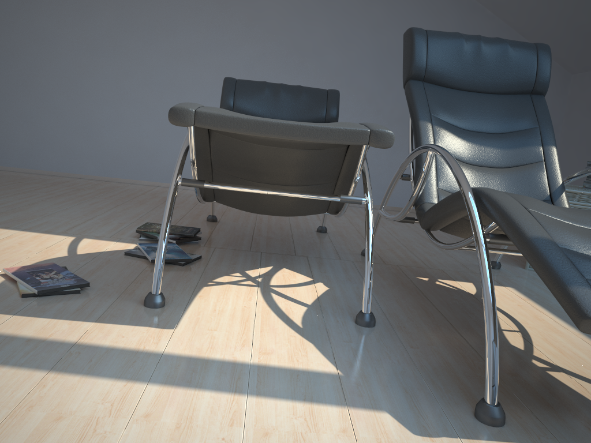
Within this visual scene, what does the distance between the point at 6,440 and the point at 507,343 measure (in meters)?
1.56

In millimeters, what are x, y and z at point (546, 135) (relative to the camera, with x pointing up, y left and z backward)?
(406, -1191, -2425)

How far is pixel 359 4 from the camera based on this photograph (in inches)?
188

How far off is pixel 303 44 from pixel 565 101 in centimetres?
263

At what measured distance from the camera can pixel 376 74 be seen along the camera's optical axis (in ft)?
16.0

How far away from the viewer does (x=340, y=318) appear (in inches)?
74.7

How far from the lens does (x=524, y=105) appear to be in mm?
2548

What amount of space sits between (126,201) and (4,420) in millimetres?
2991

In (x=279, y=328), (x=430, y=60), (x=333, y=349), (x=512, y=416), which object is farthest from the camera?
(x=430, y=60)

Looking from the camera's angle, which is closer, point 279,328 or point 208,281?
point 279,328

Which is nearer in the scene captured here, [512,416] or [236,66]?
[512,416]

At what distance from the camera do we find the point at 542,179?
2.32 metres

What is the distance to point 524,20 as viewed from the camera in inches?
180

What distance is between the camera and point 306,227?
3.67m

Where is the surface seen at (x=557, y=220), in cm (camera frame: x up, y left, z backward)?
(0, -73, -143)

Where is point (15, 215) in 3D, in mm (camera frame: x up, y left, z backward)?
(36, 1648, -3017)

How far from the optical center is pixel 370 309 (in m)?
1.86

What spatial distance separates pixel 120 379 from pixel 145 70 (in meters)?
4.07

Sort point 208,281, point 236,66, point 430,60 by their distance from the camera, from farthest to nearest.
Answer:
1. point 236,66
2. point 430,60
3. point 208,281

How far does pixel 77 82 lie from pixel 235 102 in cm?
247

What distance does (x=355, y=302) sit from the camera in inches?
82.6

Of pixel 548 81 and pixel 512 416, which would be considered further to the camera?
pixel 548 81

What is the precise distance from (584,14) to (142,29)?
3728mm
